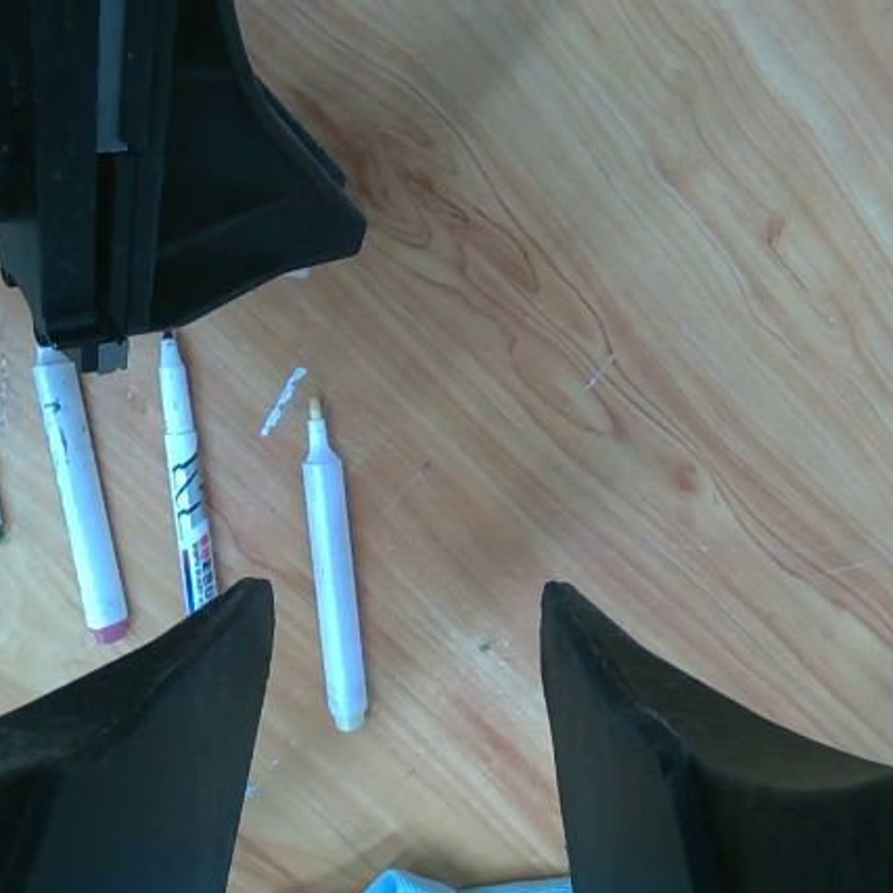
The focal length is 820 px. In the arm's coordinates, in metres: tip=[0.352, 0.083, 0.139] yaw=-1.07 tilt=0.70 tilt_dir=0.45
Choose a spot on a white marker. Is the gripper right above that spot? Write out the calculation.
White marker: at (323, 471)
Going straight down, the gripper lands at: (403, 492)
Offset right in the image ≈ -0.026 m
Offset up in the image ≈ 0.009 m
Image right, in the arm's axes = (cos(yaw), sin(yaw)) = (cos(-1.07), sin(-1.07)) = (0.480, -0.877)
Image up, in the arm's axes = (-sin(yaw), cos(yaw)) = (0.877, 0.480)
Move = offset right × image right + offset up × image up = -0.026 × (0.480, -0.877) + 0.009 × (0.877, 0.480) = (-0.005, 0.027) m
Target = tip + move = (0.352, 0.083) + (-0.005, 0.027) = (0.347, 0.110) m
Length of the move = √((-0.005)² + 0.027²) = 0.027 m
Lined up (within 0.02 m)? 0.027 ≥ 0.02, so no
